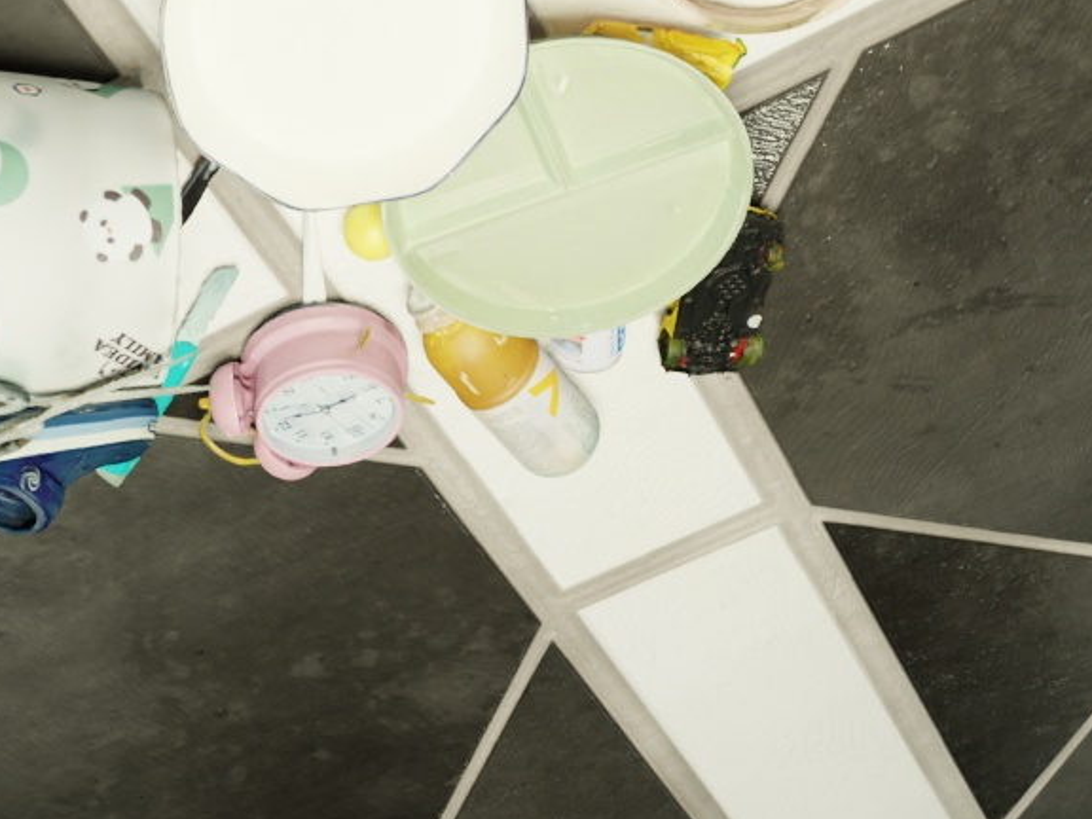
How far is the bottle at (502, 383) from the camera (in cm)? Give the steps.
Edges: (412, 288), (581, 468)
Actual span parallel to the image plane ~ 17.2 cm
Span in pixels = sqrt((581 - 412)**2 + (468 - 288)**2) = 247 px
Focal length ~ 1740 px
Distance = focal length * actual span / span in pixels = 1740 * 17.2 / 247 = 121.2 cm
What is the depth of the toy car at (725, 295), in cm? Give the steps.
Edges: (754, 205), (713, 374)
Actual span parallel to the image plane ~ 12.1 cm
Span in pixels = sqrt((754 - 713)**2 + (374 - 205)**2) = 174 px
Distance = focal length * actual span / span in pixels = 1740 * 12.1 / 174 = 121.0 cm
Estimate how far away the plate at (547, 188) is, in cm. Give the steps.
Edges: (700, 71), (465, 322)
Actual span parallel to the image plane ~ 21.3 cm
Span in pixels = sqrt((700 - 465)**2 + (322 - 71)**2) = 344 px
Distance = focal length * actual span / span in pixels = 1740 * 21.3 / 344 = 107.7 cm
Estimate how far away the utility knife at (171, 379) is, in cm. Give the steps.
Edges: (230, 264), (109, 484)
Actual span parallel to the image plane ~ 17.5 cm
Span in pixels = sqrt((230 - 109)**2 + (484 - 264)**2) = 251 px
Distance = focal length * actual span / span in pixels = 1740 * 17.5 / 251 = 121.3 cm
